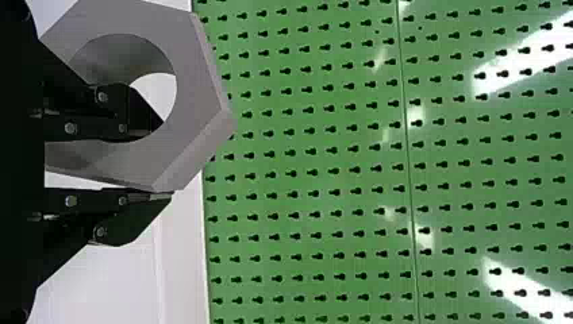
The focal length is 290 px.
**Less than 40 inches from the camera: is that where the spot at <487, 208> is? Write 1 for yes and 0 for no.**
1

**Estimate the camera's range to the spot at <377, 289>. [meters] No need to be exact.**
About 0.70 meters.

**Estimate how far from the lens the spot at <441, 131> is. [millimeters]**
About 694 millimeters.

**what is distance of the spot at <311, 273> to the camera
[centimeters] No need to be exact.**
About 71 centimeters.

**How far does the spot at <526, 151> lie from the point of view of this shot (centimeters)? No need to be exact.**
About 67 centimeters.

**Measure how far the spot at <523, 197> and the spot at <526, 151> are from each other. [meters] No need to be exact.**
About 0.11 meters.

